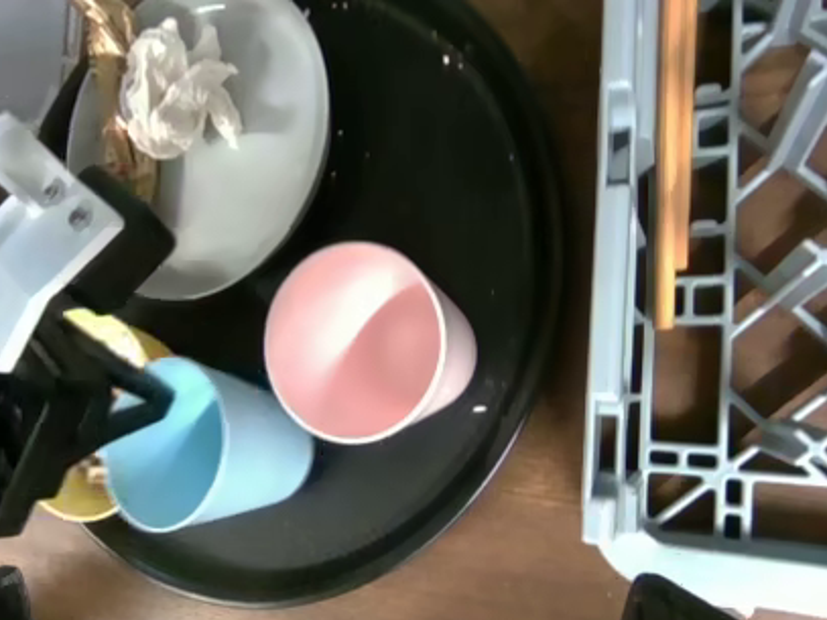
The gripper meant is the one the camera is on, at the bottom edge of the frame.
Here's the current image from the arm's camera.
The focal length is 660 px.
**The blue cup: still ahead of the fingertips after they advance 7 centimetres in the direction they face? True or false?**
true

**gripper has to go left to reach the blue cup? True or false?**
true

